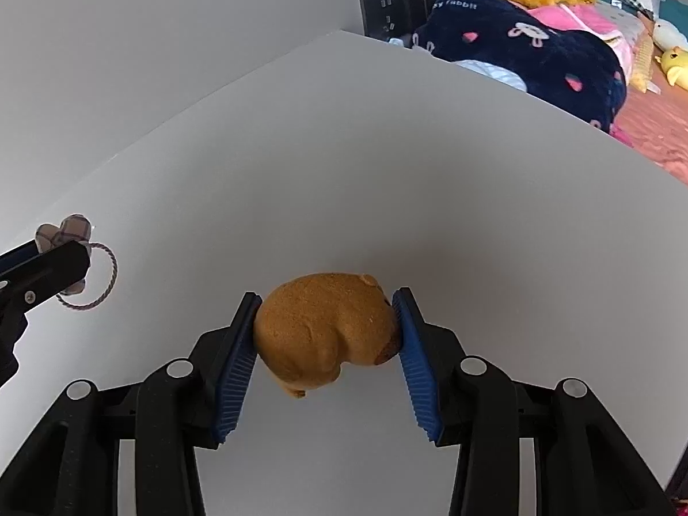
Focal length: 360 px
the brown toy near (318, 322) width, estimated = 42 millimeters
depth at the brown toy near (318, 322) = 99 millimeters
